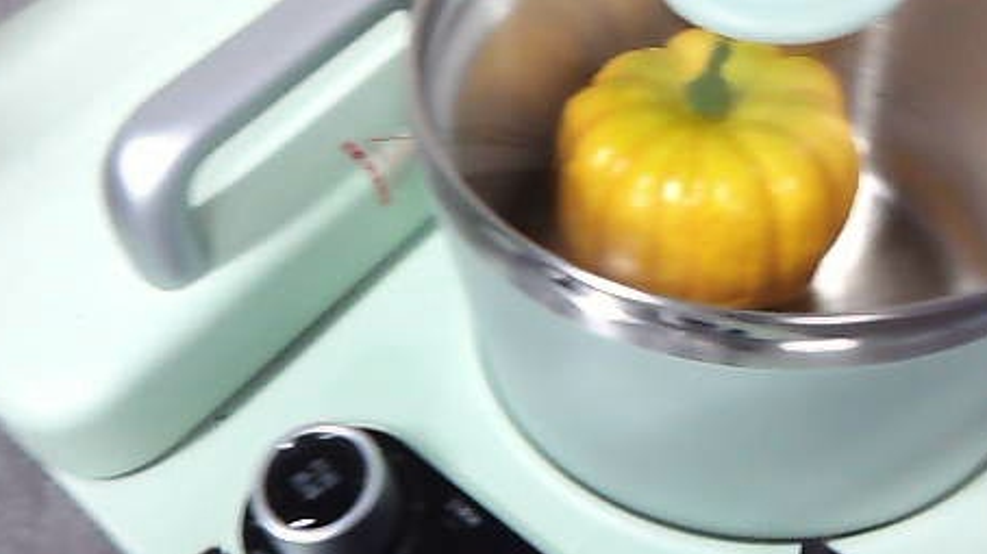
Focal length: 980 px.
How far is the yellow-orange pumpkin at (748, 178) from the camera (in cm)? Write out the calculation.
Actual size ≈ 7.9 cm
Edge pixels: (556, 133), (853, 203)
Size in pixels = √((853 - 556)² + (203 - 133)²) = 305 px
Depth = focal length · actual size / size in pixels = 980 · 7.9 / 305 = 25.4 cm
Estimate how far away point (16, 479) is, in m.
0.343
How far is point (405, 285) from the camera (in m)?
0.296
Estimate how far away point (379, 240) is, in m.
0.294
